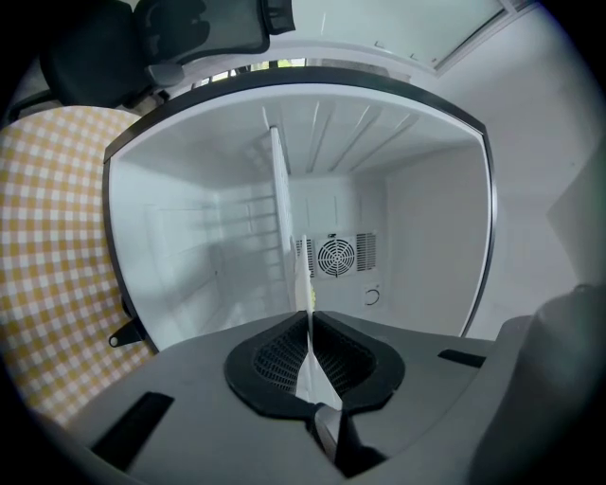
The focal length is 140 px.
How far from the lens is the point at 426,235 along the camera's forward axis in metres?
0.198

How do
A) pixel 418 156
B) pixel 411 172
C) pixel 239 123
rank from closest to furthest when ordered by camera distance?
pixel 239 123, pixel 418 156, pixel 411 172

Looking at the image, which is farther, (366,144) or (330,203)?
(330,203)

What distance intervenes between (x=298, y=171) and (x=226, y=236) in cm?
19.5

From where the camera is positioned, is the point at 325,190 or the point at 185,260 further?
the point at 325,190

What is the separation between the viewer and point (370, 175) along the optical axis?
0.897 feet

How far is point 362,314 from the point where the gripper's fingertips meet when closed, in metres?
0.297

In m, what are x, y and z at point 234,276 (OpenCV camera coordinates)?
(-0.160, 0.079, 0.297)

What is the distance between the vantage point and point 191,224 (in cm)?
20.0

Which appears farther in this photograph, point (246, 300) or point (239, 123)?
point (246, 300)

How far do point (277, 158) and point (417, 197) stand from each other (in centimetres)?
23.6

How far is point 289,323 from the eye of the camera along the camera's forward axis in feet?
0.281

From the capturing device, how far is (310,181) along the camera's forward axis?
27.1cm

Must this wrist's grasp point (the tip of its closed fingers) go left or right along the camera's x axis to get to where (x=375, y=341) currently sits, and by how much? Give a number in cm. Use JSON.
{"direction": "right", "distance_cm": 2.7}

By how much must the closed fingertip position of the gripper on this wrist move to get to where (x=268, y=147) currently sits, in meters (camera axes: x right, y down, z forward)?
(-0.049, -0.157, 0.030)

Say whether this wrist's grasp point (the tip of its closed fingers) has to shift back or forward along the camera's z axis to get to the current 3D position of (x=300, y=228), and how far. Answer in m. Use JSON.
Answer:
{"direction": "forward", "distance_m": 0.181}

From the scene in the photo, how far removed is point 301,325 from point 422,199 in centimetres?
25.6

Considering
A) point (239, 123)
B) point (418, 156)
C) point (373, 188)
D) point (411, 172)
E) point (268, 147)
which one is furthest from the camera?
point (373, 188)

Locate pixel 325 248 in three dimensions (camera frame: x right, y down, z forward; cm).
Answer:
(4.0, 1.6, 29.7)

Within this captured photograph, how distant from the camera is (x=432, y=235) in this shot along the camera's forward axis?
0.186m

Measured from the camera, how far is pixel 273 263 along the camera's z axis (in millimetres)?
301

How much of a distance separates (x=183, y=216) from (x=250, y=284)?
0.196 meters

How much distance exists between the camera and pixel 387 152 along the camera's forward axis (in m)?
0.163

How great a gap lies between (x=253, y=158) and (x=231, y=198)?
138 millimetres

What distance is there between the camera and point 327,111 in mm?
90

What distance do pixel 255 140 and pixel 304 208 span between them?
0.565ft

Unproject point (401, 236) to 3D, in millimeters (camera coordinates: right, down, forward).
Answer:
(195, -9, 260)
